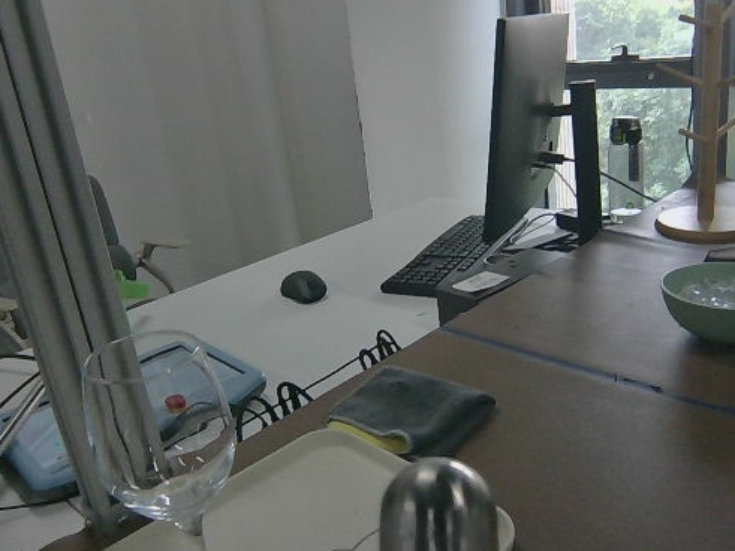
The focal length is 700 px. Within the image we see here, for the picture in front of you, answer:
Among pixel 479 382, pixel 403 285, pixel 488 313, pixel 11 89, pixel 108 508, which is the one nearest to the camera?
pixel 11 89

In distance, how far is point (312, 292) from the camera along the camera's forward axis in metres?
1.278

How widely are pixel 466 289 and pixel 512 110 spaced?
273 mm

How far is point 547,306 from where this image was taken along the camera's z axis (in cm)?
79.8

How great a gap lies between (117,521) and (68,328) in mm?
164

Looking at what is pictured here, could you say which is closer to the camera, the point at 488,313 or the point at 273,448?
the point at 273,448

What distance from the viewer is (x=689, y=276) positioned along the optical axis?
775 millimetres

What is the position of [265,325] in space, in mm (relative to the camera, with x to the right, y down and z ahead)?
(-178, 88, 1227)

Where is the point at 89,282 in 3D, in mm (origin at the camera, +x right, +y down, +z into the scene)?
(-198, 5, 504)

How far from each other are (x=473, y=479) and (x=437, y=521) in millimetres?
13

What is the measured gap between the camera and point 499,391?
67.0cm

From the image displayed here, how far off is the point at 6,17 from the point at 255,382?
0.595 m

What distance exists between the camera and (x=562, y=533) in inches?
19.07

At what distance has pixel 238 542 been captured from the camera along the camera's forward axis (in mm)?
524

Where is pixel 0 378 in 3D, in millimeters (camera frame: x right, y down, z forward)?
(-591, 165, 1143)

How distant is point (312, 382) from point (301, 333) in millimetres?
147

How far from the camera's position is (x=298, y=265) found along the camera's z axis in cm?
141.2

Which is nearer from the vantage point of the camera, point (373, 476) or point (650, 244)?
point (373, 476)

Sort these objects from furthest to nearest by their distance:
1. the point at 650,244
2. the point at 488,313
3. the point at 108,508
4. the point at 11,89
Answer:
1. the point at 650,244
2. the point at 488,313
3. the point at 108,508
4. the point at 11,89

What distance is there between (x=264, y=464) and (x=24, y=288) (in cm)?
23.7

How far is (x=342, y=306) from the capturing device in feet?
4.061

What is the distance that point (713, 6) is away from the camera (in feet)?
2.954

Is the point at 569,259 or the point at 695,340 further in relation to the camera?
the point at 569,259
